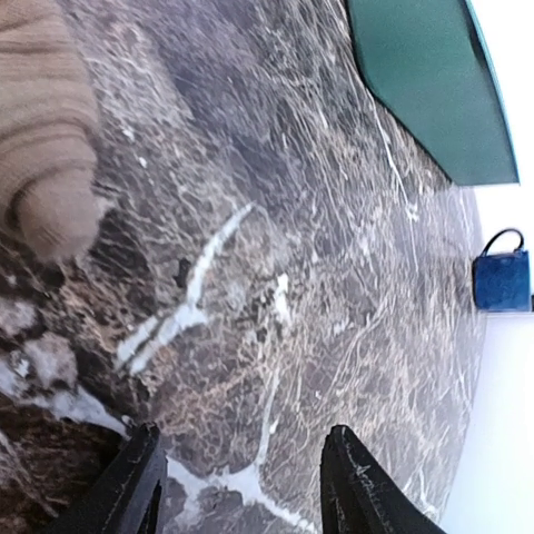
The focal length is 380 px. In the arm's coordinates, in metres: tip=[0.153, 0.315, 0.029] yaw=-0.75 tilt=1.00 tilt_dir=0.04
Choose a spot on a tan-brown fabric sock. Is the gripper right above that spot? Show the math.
Tan-brown fabric sock: at (8, 102)
Spot straight below the gripper: (194, 447)
Offset right in the picture ≈ -0.068 m
Offset up in the picture ≈ 0.065 m
Picture right, in the arm's axes = (cos(yaw), sin(yaw)) = (cos(-0.75), sin(-0.75)) = (0.732, -0.682)
Picture up, in the arm's axes = (-sin(yaw), cos(yaw)) = (0.682, 0.732)
Move = offset right · picture right + offset up · picture up = -0.068 · (0.732, -0.682) + 0.065 · (0.682, 0.732) = (-0.005, 0.094) m
Target = tip + move = (0.153, 0.315) + (-0.005, 0.094) = (0.148, 0.409) m
Distance to move = √((-0.005)² + 0.094²) = 0.094 m
Lined up (within 0.02 m)? 0.094 ≥ 0.02, so no
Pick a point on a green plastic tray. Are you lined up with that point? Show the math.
Green plastic tray: at (423, 60)
Spot straight below the gripper: (194, 447)
Offset right in the picture ≈ 0.115 m
Offset up in the picture ≈ 0.188 m
Picture right, in the arm's axes = (cos(yaw), sin(yaw)) = (cos(-0.75), sin(-0.75)) = (0.732, -0.682)
Picture up, in the arm's axes = (-sin(yaw), cos(yaw)) = (0.682, 0.732)
Move = offset right · picture right + offset up · picture up = 0.115 · (0.732, -0.682) + 0.188 · (0.682, 0.732) = (0.212, 0.059) m
Target = tip + move = (0.153, 0.315) + (0.212, 0.059) = (0.365, 0.374) m
Distance to move = √(0.212² + 0.059²) = 0.220 m
Lined up (within 0.02 m)? 0.220 ≥ 0.02, so no
